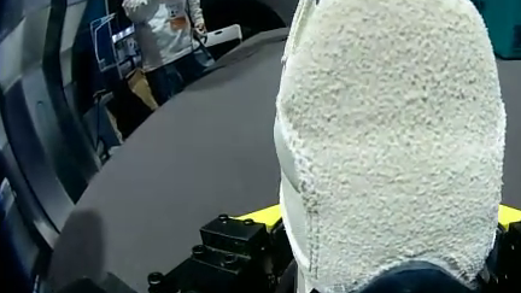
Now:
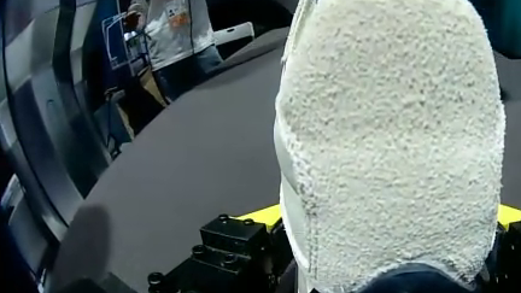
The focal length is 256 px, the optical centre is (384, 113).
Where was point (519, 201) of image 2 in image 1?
[516, 202]
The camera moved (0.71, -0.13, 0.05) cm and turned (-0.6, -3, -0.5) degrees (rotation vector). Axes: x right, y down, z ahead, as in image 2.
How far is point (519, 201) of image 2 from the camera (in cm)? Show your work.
In image 1: (516, 202)
Lens distortion: too large to triangulate
Estimated depth: about 14.2 cm
